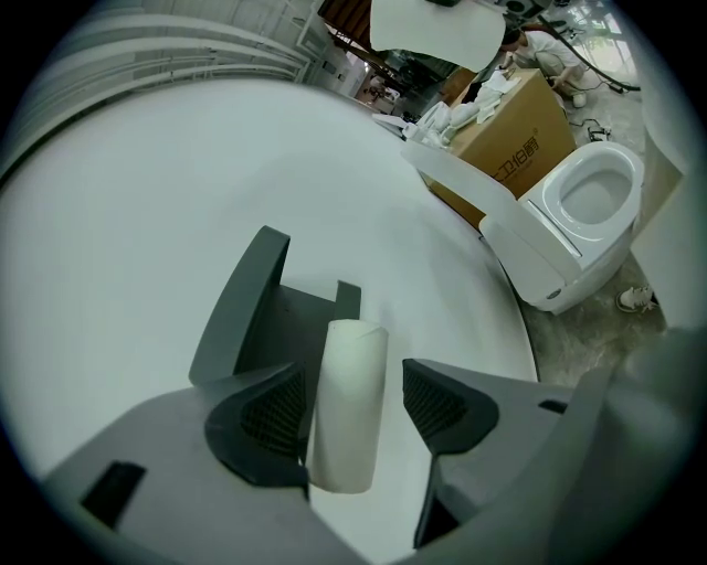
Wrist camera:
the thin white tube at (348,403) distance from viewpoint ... 3 inches.
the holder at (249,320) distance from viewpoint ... 3 inches.
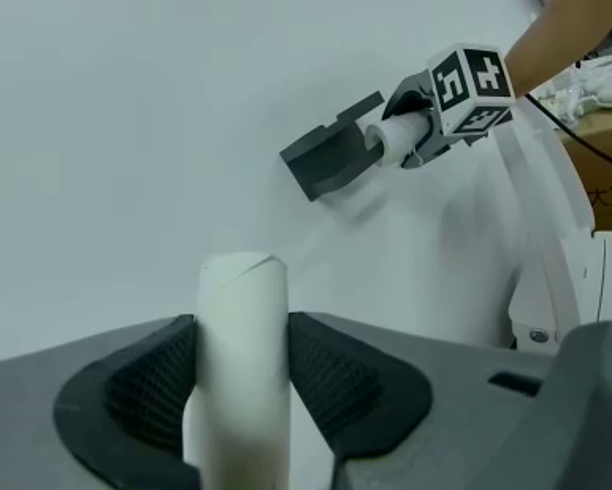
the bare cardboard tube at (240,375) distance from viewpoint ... 4 inches.
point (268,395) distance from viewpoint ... 4 inches.
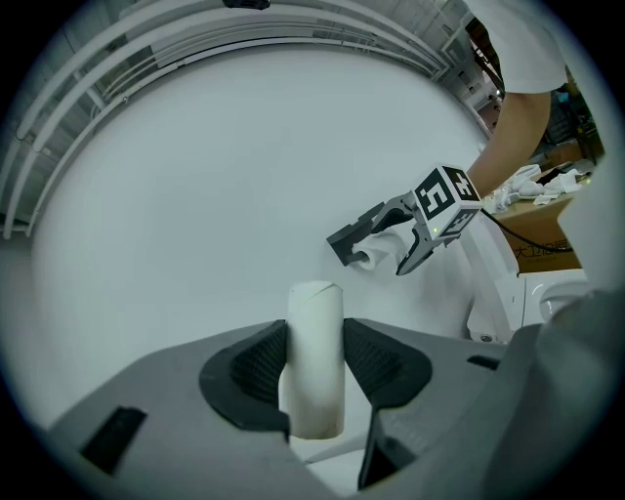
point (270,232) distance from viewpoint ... 15 inches.
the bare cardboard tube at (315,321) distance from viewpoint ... 4 inches.
